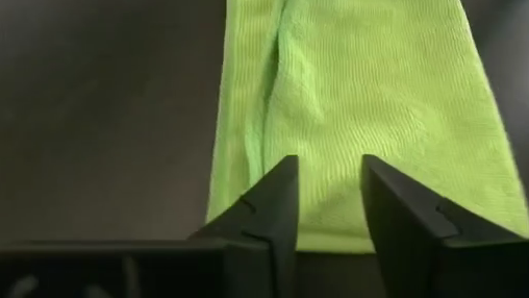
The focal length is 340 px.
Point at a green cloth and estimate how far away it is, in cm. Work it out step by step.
Location: (354, 80)
Edges: (221, 87), (488, 87)
Span in pixels = 488 - 221 = 267 px
Physical span ≈ 15.3 cm
Distance from the camera = focal length · physical span / span in pixels = 340 · 15.3 / 267 = 19.5 cm
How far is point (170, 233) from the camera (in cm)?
14.4
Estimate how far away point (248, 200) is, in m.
0.07
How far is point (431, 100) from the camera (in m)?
0.19
